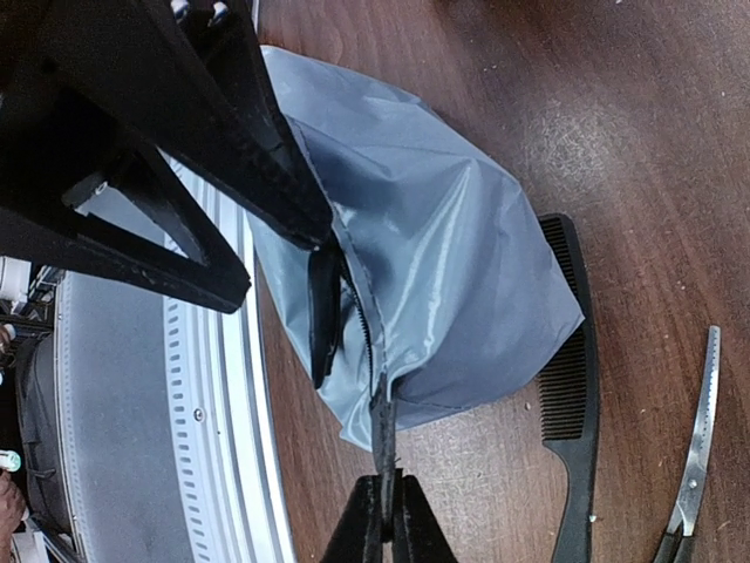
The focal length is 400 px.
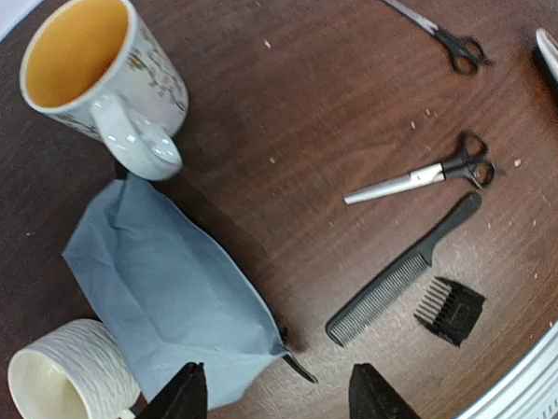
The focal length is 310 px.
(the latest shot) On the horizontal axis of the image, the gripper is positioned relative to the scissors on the left.
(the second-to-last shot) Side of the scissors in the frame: right.
